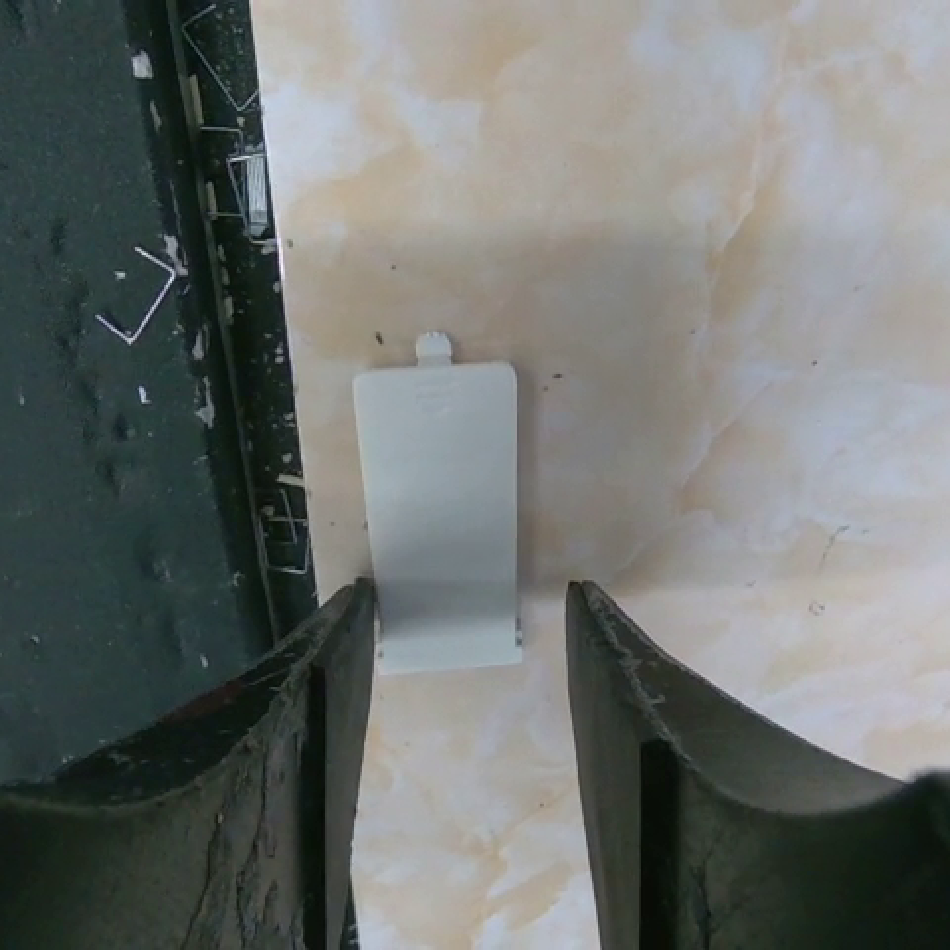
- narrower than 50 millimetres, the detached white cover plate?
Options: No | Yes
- Yes
